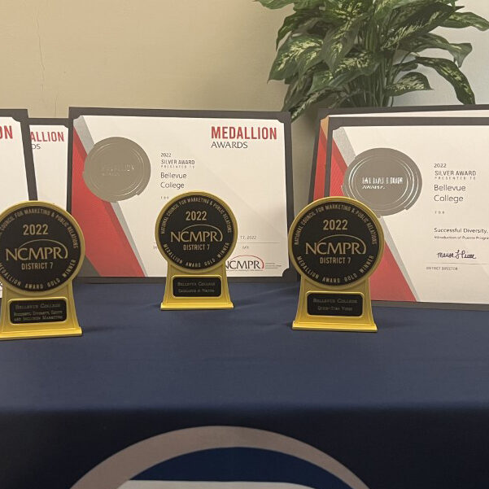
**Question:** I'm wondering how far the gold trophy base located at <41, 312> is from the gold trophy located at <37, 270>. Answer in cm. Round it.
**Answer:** About 4 centimetres.

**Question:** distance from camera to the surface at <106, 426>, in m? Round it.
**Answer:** About 0.48 metres.

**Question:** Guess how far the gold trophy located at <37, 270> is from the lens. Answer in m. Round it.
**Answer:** About 0.61 metres.

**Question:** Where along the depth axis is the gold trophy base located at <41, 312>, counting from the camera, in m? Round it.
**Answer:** About 0.62 metres.

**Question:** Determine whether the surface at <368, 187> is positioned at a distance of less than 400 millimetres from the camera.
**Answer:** No.

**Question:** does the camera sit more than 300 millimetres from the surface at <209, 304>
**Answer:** Yes.

